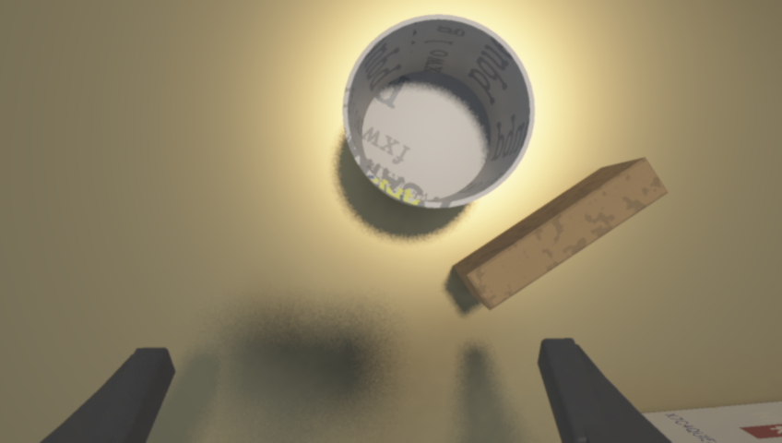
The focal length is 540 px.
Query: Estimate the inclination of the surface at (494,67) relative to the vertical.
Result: 2°
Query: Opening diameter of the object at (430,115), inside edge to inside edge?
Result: 4.9 cm
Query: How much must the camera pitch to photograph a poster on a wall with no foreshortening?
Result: 89°
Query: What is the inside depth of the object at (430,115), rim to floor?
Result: 4.2 cm
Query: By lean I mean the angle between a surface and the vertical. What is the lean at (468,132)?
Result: 90°
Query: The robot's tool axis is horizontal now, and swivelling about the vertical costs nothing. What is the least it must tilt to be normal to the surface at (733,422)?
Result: 0°
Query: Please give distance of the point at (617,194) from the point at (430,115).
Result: 6.6 cm
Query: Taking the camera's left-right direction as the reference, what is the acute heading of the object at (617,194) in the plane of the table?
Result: 33°
